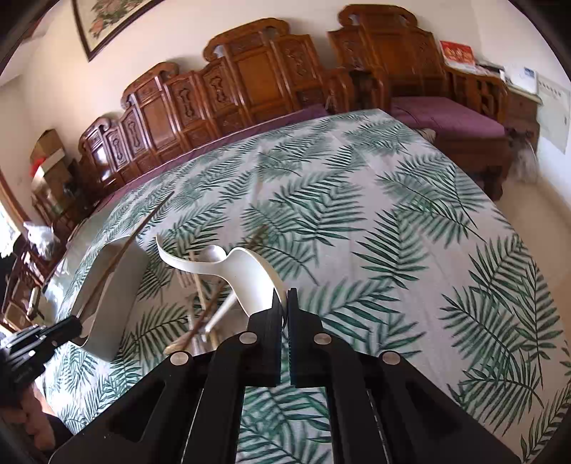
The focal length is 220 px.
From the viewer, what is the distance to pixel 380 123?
44.7 centimetres

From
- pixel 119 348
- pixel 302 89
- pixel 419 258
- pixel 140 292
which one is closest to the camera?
pixel 419 258

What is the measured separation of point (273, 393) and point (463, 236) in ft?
0.84

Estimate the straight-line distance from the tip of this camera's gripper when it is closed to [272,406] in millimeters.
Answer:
101

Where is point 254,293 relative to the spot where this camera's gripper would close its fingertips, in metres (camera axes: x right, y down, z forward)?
(-0.022, -0.001, 0.017)

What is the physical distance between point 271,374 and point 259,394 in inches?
4.76

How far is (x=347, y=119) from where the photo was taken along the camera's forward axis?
511 mm

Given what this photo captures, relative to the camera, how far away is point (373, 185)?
294 mm

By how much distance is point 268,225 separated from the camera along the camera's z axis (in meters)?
0.30

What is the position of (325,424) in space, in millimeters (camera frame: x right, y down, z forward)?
(32, 141, 122)

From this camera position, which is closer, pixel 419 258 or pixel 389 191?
pixel 419 258

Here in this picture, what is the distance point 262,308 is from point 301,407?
9.2cm

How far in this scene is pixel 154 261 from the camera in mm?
328

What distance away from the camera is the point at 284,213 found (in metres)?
0.31

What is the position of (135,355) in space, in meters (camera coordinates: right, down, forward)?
(-0.192, 0.148, 0.207)

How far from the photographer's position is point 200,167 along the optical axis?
0.56 m

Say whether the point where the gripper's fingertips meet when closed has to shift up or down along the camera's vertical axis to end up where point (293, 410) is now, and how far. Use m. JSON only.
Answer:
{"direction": "down", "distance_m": 0.099}

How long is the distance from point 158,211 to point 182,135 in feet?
3.31

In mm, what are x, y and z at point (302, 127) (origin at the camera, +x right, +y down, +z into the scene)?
(51, -312, 546)

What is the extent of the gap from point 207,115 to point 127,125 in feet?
2.23

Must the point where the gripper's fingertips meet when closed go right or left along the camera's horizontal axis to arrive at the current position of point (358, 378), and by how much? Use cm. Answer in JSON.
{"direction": "right", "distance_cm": 2.3}

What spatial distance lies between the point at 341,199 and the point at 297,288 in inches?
5.63

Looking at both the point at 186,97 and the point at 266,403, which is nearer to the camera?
the point at 266,403

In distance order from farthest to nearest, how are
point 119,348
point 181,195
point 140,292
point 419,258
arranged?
point 181,195, point 140,292, point 119,348, point 419,258

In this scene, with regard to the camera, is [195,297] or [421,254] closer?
[421,254]

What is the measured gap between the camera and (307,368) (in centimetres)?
6.9

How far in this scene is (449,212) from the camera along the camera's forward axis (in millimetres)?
219
